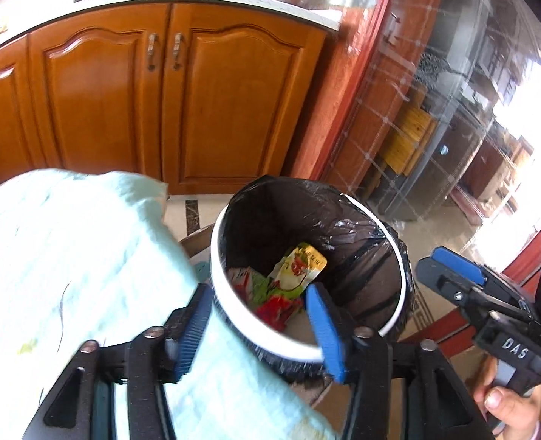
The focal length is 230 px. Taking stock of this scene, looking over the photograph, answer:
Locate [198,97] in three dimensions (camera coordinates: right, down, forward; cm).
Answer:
(-20.9, -37.0, 60.7)

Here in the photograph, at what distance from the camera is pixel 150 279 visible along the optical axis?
0.589ft

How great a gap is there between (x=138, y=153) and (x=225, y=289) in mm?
702

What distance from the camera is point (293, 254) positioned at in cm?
31.0

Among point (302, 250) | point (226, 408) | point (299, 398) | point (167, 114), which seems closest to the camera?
point (226, 408)

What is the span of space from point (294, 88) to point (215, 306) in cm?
70.5

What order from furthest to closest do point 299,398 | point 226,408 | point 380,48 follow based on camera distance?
point 380,48
point 299,398
point 226,408

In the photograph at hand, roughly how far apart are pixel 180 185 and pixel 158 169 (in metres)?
0.113

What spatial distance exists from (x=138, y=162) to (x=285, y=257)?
0.654m

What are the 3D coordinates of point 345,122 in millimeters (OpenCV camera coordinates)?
(224, -289, 625)

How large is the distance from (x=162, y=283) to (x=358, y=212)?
239mm

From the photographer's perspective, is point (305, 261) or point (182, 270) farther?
point (305, 261)

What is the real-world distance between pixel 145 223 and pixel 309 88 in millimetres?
743

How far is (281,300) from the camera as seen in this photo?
0.238m

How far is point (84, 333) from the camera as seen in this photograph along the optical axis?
0.415 feet

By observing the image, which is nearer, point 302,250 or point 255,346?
point 255,346

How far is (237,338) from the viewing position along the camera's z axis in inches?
6.72

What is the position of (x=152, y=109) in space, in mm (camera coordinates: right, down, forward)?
(-347, -336, 577)

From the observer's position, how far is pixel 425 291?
92.0 cm

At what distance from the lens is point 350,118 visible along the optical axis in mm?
607

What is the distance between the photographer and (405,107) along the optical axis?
83.9 centimetres

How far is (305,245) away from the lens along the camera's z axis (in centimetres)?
30.8

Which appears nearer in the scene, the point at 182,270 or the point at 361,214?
the point at 182,270
